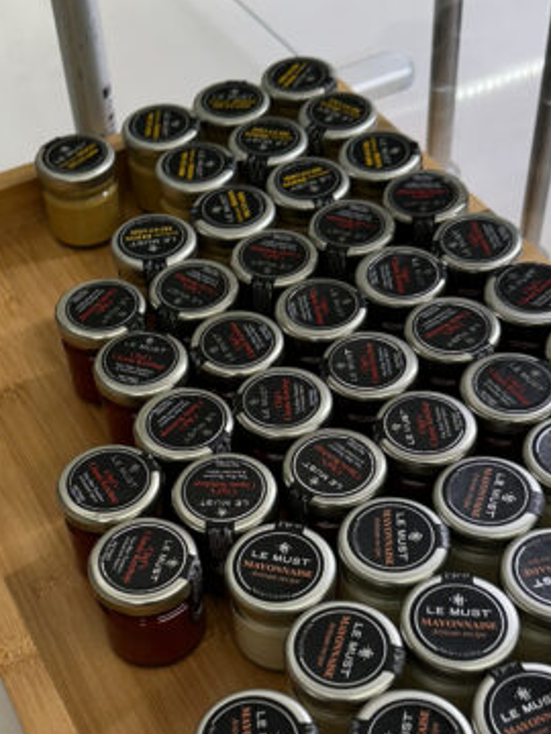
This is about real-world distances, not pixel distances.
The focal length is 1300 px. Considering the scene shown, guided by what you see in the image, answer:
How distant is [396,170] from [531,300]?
0.15 metres

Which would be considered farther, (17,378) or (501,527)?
(17,378)

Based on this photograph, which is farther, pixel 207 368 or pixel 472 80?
pixel 472 80

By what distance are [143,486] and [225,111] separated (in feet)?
1.11

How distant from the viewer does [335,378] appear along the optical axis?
2.16 feet

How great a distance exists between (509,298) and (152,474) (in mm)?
219

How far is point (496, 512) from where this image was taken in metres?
0.59

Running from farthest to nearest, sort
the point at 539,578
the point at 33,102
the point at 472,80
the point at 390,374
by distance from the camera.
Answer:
the point at 33,102 > the point at 472,80 > the point at 390,374 > the point at 539,578

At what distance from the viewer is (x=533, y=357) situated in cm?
68

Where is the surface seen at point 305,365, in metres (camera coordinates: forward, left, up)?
(0.71, -0.02, 0.00)

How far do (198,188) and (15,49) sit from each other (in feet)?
1.35

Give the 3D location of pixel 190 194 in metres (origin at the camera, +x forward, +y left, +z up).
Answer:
(0.81, 0.05, 0.10)

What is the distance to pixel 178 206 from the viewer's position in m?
0.82

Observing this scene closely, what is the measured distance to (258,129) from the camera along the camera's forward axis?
2.74 ft

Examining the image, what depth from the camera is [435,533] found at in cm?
58

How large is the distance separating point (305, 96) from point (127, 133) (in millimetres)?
120

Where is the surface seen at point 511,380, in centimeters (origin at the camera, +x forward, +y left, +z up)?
(65, -12, -1)

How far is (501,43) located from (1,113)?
42 cm

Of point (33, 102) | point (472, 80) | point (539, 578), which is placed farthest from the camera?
point (33, 102)

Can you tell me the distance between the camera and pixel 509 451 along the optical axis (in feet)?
2.12

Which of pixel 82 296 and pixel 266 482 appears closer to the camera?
pixel 266 482

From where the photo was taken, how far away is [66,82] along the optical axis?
1.01 m

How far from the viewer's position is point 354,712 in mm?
526
